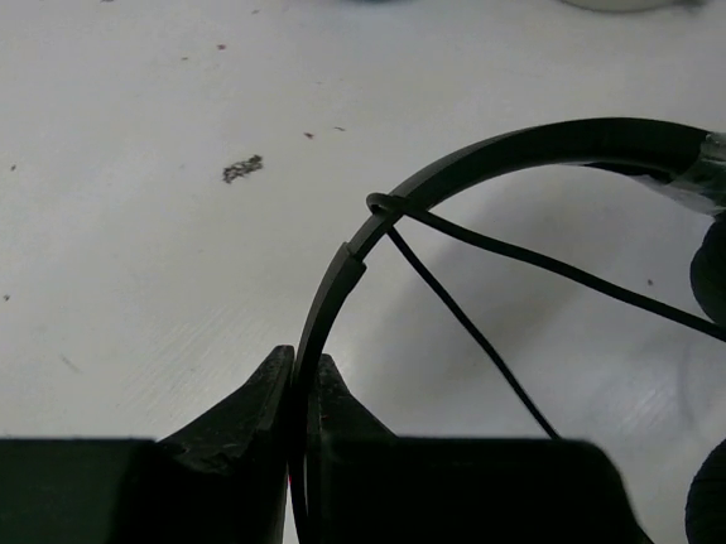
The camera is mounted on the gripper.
Q1. Should the end effector go left or right so it's aligned with the headphones near (677,158)? Tell me briefly.
A1. For the headphones near (677,158), it's right.

Q2. The round earcup near (707,268) is to the right of the end effector, true? (yes/no)
A2. Yes

